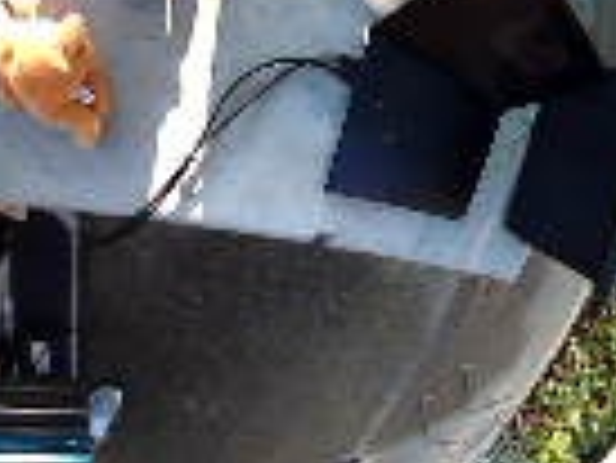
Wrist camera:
Q: What distance separates the spot at pixel 218,249 from the spot at pixel 352,312? Report lengths in inches. No need to be exact. Reply in plain English.
A: Straight-line distance, the spot at pixel 218,249 to the spot at pixel 352,312: 25 in.
Q: farther from camera: the spot at pixel 218,249 than the spot at pixel 577,258? Yes or no?
A: yes
Q: What's the depth to the spot at pixel 352,312? Report lengths in inches. No need to be exact. Answer in a sentence.
A: Relative to the camera, the spot at pixel 352,312 sits at a depth of 53 in.
Q: Given 40 in, is the spot at pixel 424,168 nearer the camera than that? Yes or no?
A: yes
Q: Ranking the spot at pixel 348,352 and the spot at pixel 483,173 by distance from the camera, which comes out farther? Answer in a sentence.
A: Checking the spot at pixel 348,352 against the spot at pixel 483,173, the farther from the camera turns out to be the spot at pixel 348,352.
Q: How far are the spot at pixel 299,137 and the spot at pixel 424,168 from each other? Report lengths in inches. No need to be exact. Answer in a sentence.
A: The vector from the spot at pixel 299,137 to the spot at pixel 424,168 has a length of 9 in.
Q: Check whether the distance from the camera to the spot at pixel 299,137 is below 30 in. Yes or no?
A: yes
